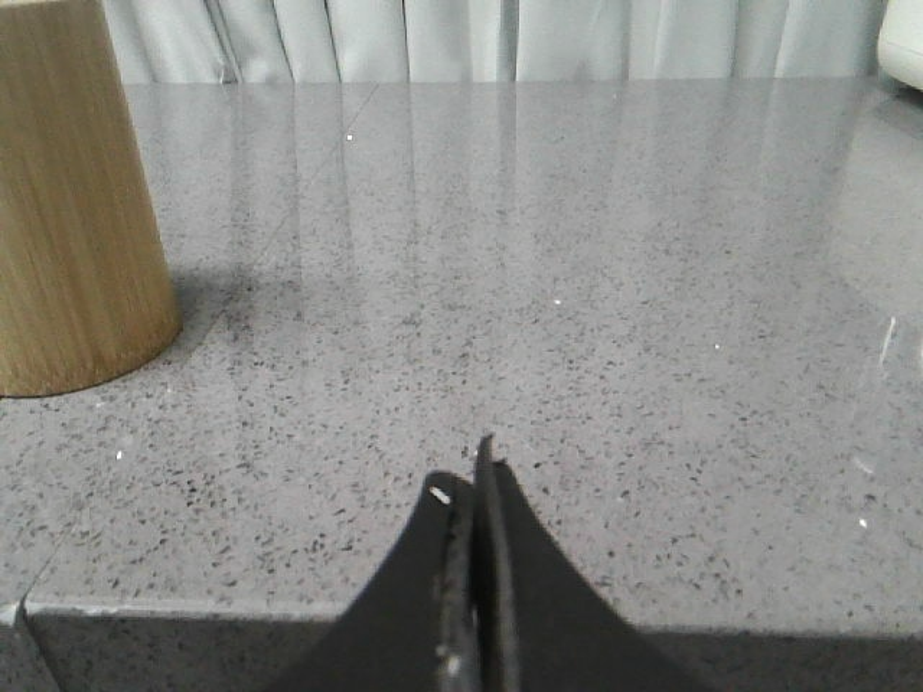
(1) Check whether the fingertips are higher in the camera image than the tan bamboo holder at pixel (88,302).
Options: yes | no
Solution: no
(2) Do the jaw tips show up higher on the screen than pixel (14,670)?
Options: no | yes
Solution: yes
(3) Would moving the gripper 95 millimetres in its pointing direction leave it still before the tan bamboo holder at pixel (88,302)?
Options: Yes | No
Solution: Yes
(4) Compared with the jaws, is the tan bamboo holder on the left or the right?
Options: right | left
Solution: left
